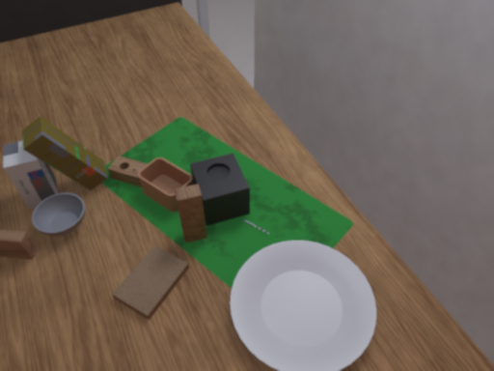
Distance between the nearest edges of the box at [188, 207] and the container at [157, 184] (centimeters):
4.9
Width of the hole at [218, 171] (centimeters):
4.2
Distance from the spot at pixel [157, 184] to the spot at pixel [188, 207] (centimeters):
18.3
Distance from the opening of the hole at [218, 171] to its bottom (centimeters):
0.9
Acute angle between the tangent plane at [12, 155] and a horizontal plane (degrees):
0
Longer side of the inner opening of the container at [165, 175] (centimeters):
8.8
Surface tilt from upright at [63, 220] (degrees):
90
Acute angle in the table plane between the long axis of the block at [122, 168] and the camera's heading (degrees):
69
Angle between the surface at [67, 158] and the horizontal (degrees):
90
